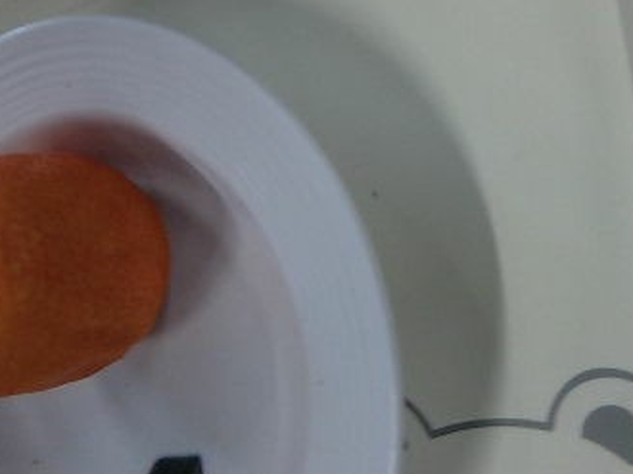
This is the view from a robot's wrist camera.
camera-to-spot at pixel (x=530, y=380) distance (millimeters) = 239
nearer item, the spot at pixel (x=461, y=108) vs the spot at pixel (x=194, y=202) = spot at pixel (x=461, y=108)
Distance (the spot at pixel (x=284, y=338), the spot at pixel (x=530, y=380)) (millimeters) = 78
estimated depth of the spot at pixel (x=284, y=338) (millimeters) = 278
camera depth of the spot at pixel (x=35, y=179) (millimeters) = 258
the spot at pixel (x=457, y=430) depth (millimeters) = 252
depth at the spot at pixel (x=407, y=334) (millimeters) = 257
